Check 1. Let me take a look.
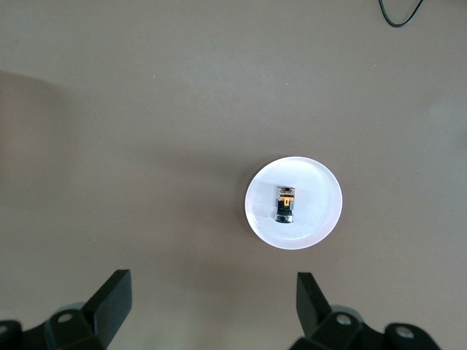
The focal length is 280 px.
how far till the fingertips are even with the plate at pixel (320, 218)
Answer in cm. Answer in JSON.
{"result_cm": 38.6}
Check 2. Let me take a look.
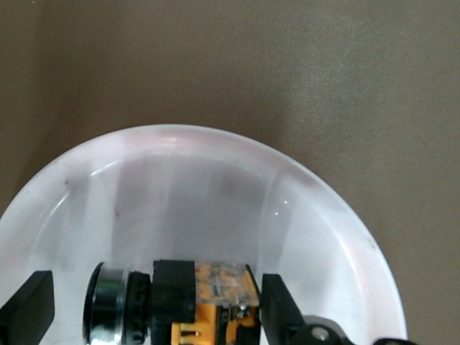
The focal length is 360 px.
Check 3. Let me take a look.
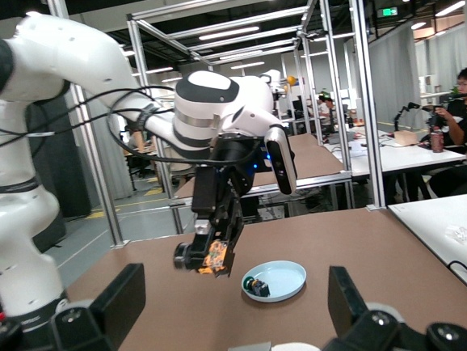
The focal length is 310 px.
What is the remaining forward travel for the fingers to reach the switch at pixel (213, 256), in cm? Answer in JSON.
{"result_cm": 26.5}
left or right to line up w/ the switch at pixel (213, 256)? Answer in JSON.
{"result": "left"}
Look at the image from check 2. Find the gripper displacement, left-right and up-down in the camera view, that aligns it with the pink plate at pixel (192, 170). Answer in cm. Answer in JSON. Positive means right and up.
{"right_cm": 1.5, "up_cm": 5.2}
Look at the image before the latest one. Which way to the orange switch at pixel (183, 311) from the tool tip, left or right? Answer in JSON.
{"result": "right"}
